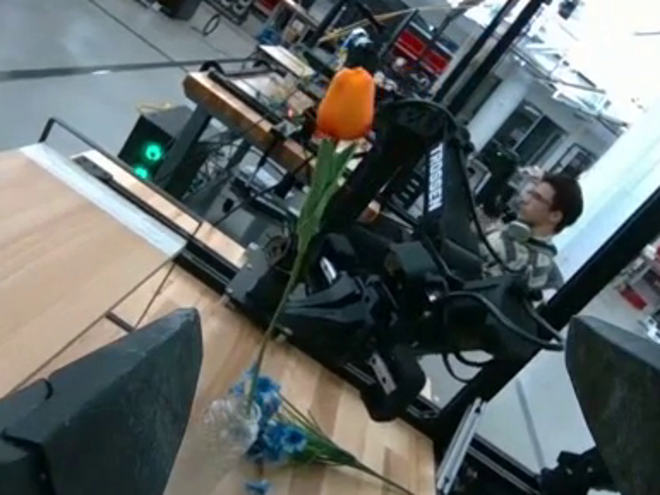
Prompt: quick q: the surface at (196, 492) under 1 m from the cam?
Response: Yes

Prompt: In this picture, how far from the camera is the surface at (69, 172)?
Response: Maybe 0.614 m.

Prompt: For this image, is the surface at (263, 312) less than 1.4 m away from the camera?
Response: Yes

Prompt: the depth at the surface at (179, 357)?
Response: It's roughly 0.094 m from the lens.

